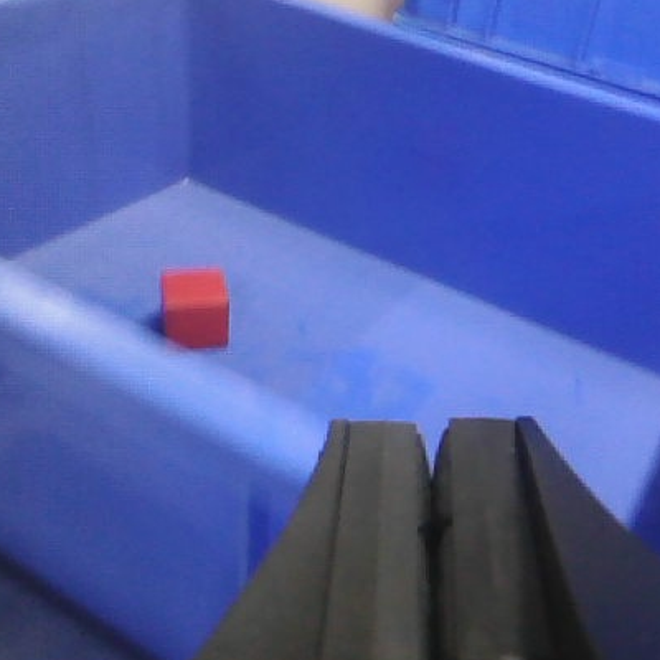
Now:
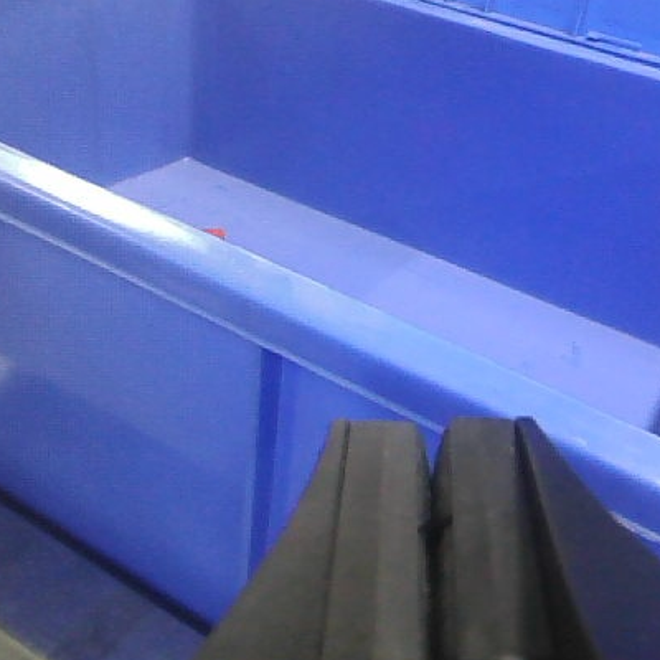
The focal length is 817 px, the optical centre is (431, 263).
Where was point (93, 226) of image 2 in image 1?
[82, 355]
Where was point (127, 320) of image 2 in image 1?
[121, 432]
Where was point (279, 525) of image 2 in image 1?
hidden
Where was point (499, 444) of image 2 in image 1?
on the gripper
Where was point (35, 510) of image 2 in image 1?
[36, 590]
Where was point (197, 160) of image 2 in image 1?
[196, 181]
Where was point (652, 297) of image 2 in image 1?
[657, 332]
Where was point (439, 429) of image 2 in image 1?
hidden
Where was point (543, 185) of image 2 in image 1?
[546, 218]
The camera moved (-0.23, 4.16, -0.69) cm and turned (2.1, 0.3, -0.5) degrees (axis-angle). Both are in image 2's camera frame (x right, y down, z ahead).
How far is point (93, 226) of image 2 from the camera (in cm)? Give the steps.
Match in image 1: (82, 355)
Lens distortion: small
Corrected for the turn = (82, 355) rotated by (-2.1, -0.3, 0.5) degrees = (74, 383)
Disparity in y = 383 - 226 = 157 px
Pixels from centre = 383 - 263 = 120 px
Depth = (focal length * move down - pixels from centre * move ahead) / disparity = (817 * 4.16 - 120 * (-0.69)) / 157 = (3398.72 - (-82.8)) / 157 = 3481.52 / 157 = 22.2 cm
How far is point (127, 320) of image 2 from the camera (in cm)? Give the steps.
Match in image 1: (121, 432)
Lens distortion: small
Corrected for the turn = (121, 432) rotated by (-2.1, -0.3, 0.5) degrees = (112, 461)
Disparity in y = 461 - 320 = 141 px
Pixels from centre = 461 - 263 = 198 px
Depth = (focal length * move down - pixels from centre * move ahead) / disparity = (817 * 4.16 - 198 * (-0.69)) / 141 = (3398.72 - (-136.62)) / 141 = 3535.34 / 141 = 25.1 cm
